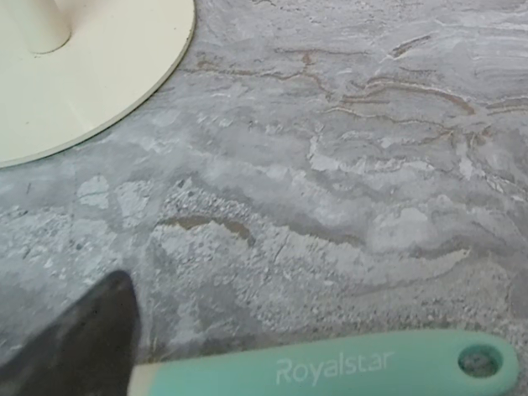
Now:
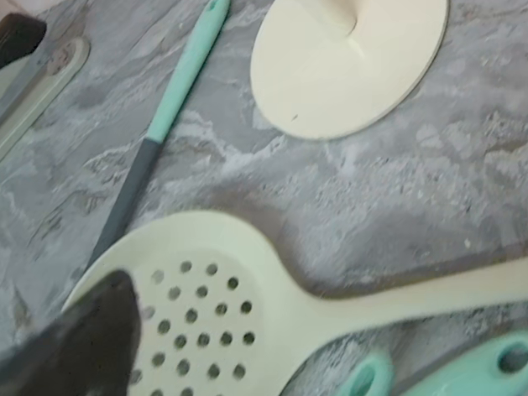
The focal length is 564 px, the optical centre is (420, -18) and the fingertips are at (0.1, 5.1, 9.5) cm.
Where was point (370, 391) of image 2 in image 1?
out of view
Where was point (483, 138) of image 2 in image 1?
[162, 206]
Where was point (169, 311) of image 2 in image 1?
out of view
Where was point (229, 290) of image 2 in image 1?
out of view
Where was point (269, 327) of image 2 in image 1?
out of view
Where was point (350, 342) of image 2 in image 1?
out of view
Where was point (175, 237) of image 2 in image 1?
out of view
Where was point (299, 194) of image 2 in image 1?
out of view
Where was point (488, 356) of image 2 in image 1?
out of view
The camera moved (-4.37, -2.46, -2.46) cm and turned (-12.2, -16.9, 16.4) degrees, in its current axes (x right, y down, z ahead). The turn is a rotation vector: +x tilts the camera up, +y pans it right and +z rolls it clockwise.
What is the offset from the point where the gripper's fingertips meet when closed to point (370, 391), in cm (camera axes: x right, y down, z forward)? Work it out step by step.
Match in image 1: out of view, so can't triangulate
Estimated depth ≈ 21.8 cm
Right of the camera ≈ -1.9 cm
Down from the camera ≈ 14.8 cm
From the fingertips = (right, down, depth) − fingertips = (-1.9, 14.8, 21.8) − (0.1, 5.1, 9.5) = (-2.0, 9.7, 12.3) cm
Between the fingers? no
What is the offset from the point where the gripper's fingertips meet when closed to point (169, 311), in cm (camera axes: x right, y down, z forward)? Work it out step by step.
Match in image 1: out of view, so can't triangulate
Estimated depth ≈ 27.3 cm
Right of the camera ≈ -12.1 cm
Down from the camera ≈ 14.9 cm
From the fingertips = (right, down, depth) − fingertips = (-12.1, 14.9, 27.3) − (0.1, 5.1, 9.5) = (-12.2, 9.8, 17.8) cm
Between the fingers? no
